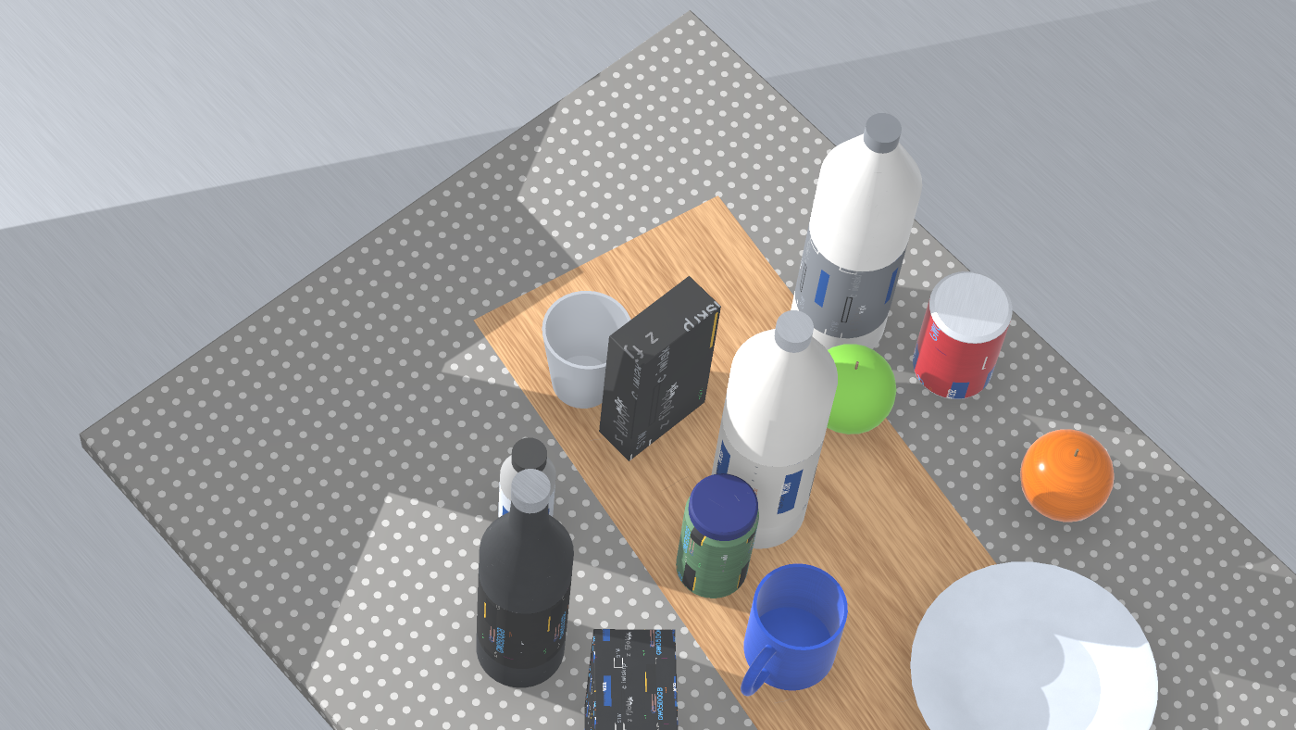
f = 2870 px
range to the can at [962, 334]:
2.52 meters
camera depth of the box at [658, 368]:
2.45 meters
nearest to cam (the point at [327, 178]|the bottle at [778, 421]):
the bottle at [778, 421]
